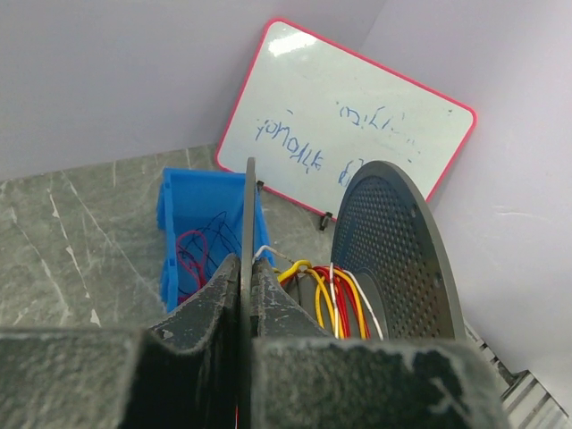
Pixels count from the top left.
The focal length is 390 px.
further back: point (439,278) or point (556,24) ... point (556,24)
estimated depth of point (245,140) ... 0.755 metres
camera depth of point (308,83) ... 0.713 metres
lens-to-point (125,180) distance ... 0.697 metres
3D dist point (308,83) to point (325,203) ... 0.233 metres
